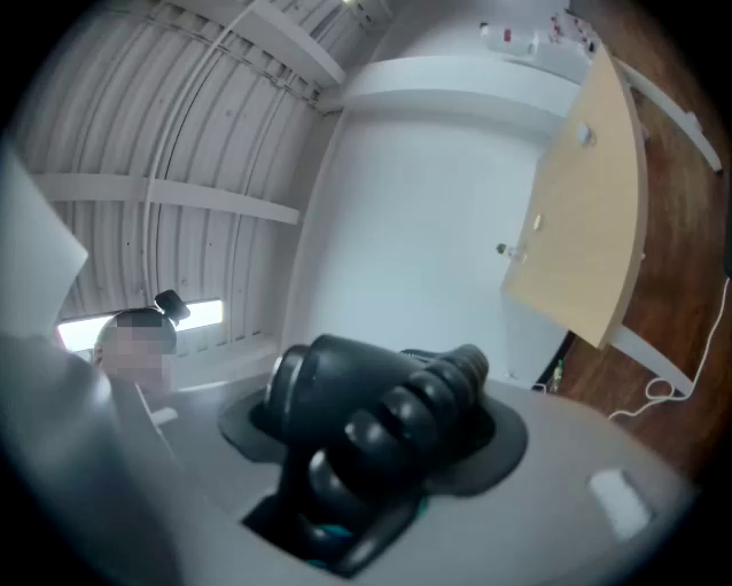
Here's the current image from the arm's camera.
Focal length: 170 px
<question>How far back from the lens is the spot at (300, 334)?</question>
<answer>198.1 cm</answer>
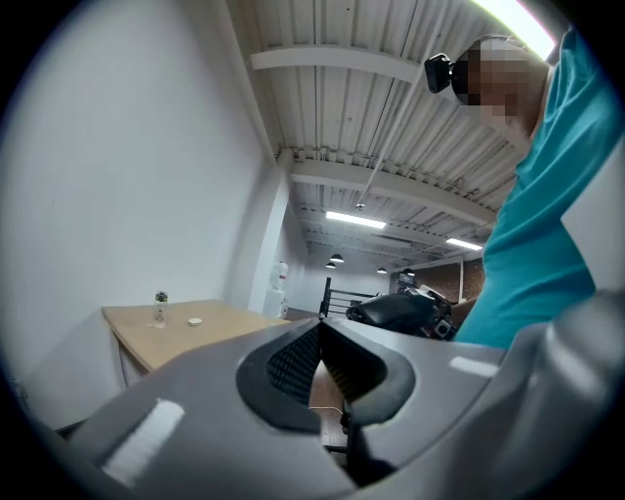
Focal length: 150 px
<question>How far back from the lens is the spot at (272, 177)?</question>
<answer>177.3 cm</answer>
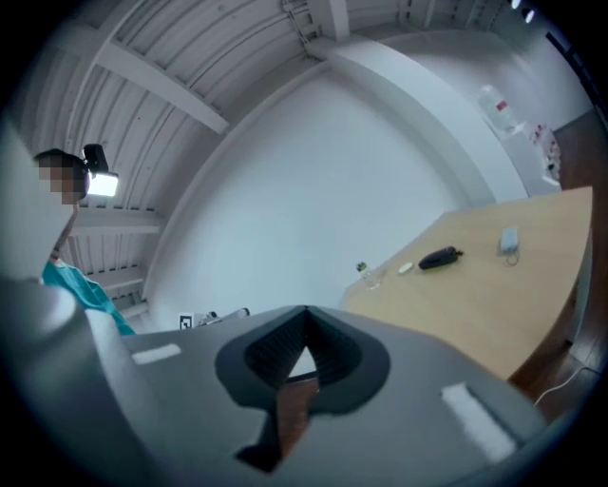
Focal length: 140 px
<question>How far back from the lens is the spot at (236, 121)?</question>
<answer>106.4 cm</answer>
